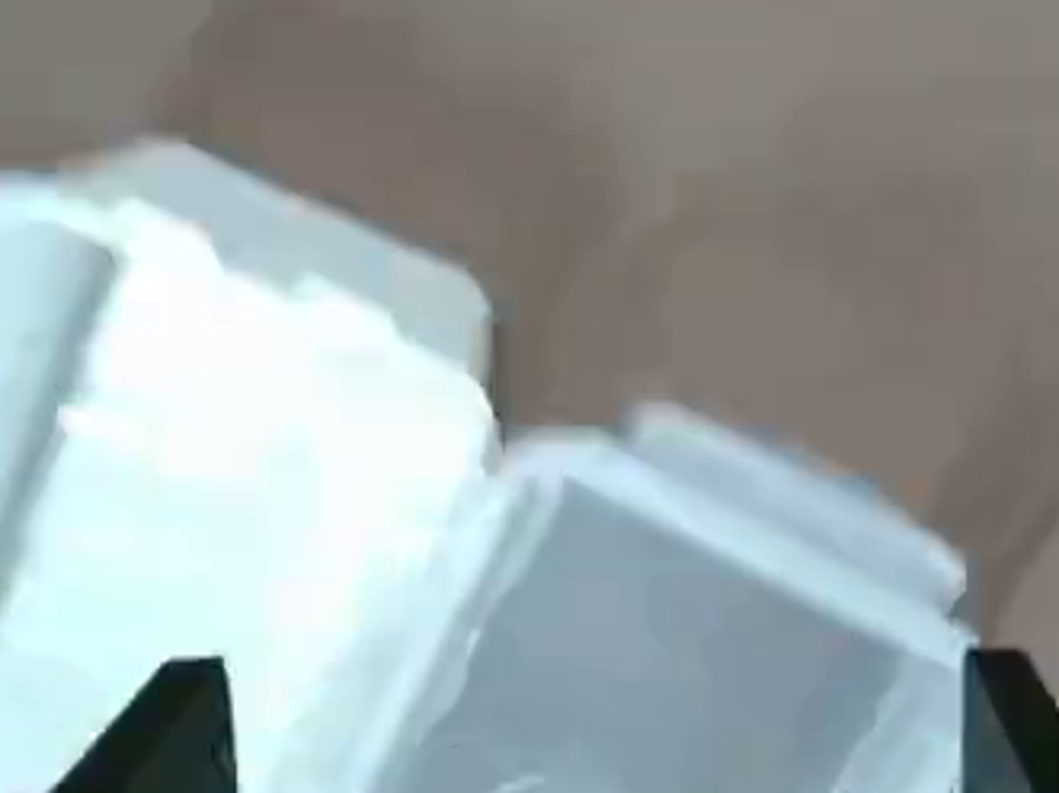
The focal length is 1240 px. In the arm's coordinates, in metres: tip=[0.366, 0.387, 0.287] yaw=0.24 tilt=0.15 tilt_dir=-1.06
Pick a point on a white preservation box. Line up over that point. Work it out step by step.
White preservation box: at (596, 701)
Where the gripper would land: (620, 173)
Gap right in the picture ≈ -0.015 m
Gap up in the picture ≈ -0.212 m
Picture right, in the arm's axes = (cos(yaw), sin(yaw)) = (cos(0.24), sin(0.24)) = (0.971, 0.238)
Picture up, in the arm's axes = (-sin(yaw), cos(yaw)) = (-0.238, 0.971)
Move = gap right * picture right + gap up * picture up = -0.015 * (0.971, 0.238) + (-0.212) * (-0.238, 0.971) = (0.036, -0.209) m
Target = tip + move = (0.366, 0.387) + (0.036, -0.209) = (0.402, 0.178) m
Distance to move = sqrt(0.036^2 + (-0.209)^2) = 0.212 m
Lined up before the move (within 0.02 m)? 0.212 >= 0.02, so no
